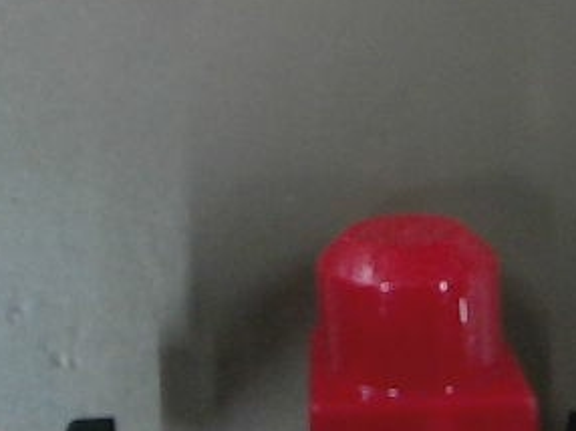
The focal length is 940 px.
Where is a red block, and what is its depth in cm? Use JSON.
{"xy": [423, 417], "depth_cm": 12.7}
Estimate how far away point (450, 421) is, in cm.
12.7
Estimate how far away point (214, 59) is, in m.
0.153
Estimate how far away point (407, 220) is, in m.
0.151
